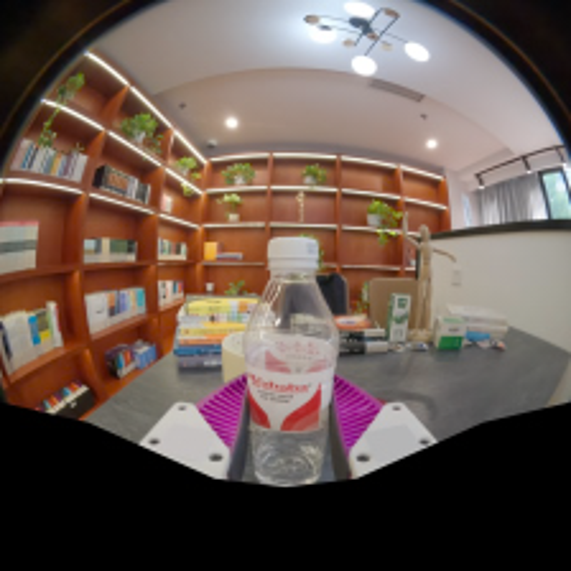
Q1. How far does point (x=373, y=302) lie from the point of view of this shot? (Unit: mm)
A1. 1151 mm

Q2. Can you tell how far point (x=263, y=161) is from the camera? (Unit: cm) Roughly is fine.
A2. 246 cm

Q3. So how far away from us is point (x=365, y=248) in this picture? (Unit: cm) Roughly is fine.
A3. 253 cm

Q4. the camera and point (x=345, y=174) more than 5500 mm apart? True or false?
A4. false

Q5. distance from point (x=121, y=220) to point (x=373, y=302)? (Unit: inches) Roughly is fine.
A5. 76 in

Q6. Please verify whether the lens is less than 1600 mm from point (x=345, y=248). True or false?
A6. false

